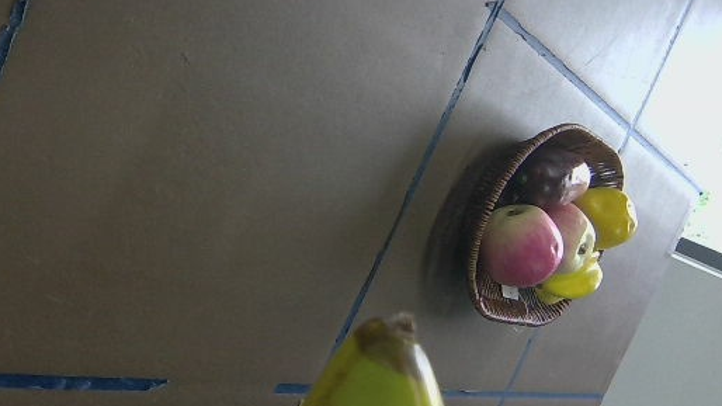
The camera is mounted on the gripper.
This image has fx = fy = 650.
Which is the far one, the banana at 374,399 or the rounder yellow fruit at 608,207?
rounder yellow fruit
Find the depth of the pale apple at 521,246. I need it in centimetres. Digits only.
62.0
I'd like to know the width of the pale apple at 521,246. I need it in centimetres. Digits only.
7.6
